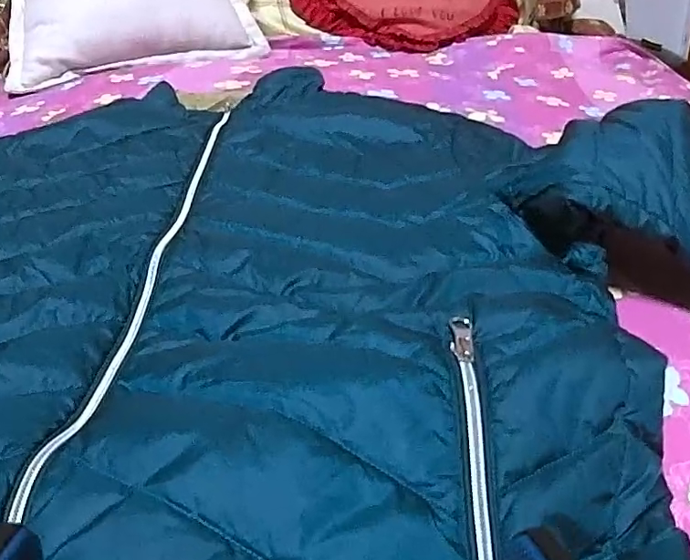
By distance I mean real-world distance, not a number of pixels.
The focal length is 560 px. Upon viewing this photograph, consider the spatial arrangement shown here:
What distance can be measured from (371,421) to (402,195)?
22.7cm

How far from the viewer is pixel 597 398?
0.726ft

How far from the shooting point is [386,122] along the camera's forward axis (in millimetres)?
488

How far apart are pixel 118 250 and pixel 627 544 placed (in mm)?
329

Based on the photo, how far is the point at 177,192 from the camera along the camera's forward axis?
41.4cm

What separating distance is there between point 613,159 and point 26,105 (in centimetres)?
72.7

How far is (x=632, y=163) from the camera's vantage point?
0.333m

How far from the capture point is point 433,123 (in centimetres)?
49.5

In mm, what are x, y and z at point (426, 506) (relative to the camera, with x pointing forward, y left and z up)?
(182, -30, -77)

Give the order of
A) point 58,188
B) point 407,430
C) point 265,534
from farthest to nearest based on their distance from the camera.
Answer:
1. point 58,188
2. point 407,430
3. point 265,534

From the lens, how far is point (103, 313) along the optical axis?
29.2cm

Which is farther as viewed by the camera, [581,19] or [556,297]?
[581,19]

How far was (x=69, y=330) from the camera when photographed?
0.895ft

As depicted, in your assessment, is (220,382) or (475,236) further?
(475,236)

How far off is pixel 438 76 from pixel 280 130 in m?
0.342

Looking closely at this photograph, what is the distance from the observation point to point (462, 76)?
743 mm

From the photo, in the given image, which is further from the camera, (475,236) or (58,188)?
(58,188)

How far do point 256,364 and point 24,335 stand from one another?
0.143m

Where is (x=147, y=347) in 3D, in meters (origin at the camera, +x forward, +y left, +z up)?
(0.267, 0.099, -0.033)

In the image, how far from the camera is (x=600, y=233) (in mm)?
333

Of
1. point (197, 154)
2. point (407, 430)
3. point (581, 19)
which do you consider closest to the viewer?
point (407, 430)

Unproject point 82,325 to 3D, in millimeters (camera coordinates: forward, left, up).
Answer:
(280, 142, -22)

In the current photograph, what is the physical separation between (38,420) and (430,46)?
3.097 ft
